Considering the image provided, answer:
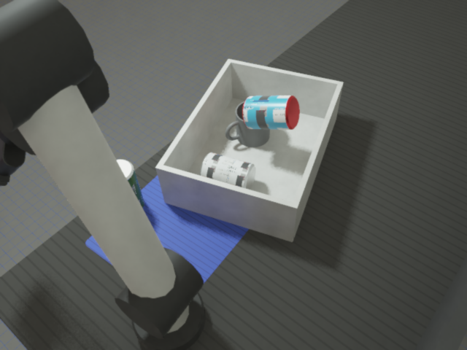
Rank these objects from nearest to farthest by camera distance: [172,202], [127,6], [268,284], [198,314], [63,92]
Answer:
[63,92] → [198,314] → [268,284] → [172,202] → [127,6]

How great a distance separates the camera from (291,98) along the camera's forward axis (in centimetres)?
92.4

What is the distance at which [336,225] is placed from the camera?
92.9cm

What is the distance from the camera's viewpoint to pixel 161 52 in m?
2.898

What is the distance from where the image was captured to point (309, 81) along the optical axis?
1072 millimetres

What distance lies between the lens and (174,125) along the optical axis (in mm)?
2428

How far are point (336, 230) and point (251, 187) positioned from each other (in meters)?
0.209

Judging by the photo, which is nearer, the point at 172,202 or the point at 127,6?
the point at 172,202

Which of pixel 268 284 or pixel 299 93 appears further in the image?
pixel 299 93

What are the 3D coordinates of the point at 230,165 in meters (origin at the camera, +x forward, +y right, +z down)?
(0.948, -0.007, -0.021)

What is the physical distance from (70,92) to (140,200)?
1.688 ft

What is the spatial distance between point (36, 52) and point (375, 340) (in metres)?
0.698

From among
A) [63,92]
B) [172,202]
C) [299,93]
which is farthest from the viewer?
[299,93]

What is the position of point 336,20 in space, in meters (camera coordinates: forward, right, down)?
(1.457, 0.346, -0.519)

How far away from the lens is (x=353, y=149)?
1070 mm

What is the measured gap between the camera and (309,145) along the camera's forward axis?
1080mm

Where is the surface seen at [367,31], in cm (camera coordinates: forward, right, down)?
(140.6, 43.2, -46.3)

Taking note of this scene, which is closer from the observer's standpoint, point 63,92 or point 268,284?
point 63,92

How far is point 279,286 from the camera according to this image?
2.763 feet

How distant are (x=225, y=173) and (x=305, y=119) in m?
0.319

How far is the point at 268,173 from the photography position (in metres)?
1.026

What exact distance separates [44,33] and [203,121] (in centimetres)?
65.0

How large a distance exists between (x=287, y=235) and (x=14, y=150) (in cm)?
53.1
